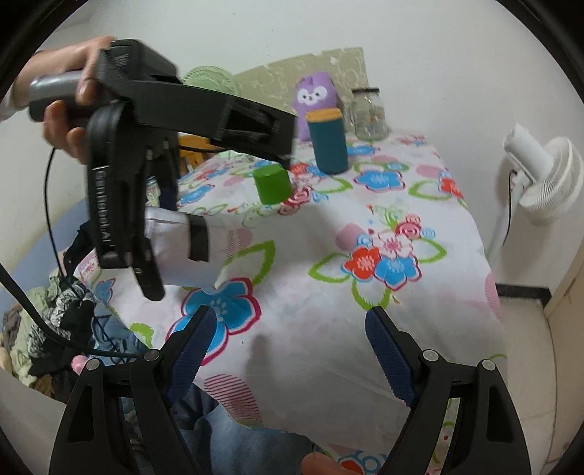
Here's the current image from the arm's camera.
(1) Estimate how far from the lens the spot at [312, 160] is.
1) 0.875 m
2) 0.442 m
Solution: 2
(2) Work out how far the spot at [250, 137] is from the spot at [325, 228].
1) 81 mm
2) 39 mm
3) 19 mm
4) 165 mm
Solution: 4
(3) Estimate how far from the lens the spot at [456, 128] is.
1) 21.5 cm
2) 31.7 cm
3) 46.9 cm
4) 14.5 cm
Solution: 3
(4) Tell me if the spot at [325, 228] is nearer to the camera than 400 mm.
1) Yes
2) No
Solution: 1
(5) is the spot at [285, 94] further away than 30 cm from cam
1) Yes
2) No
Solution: 1
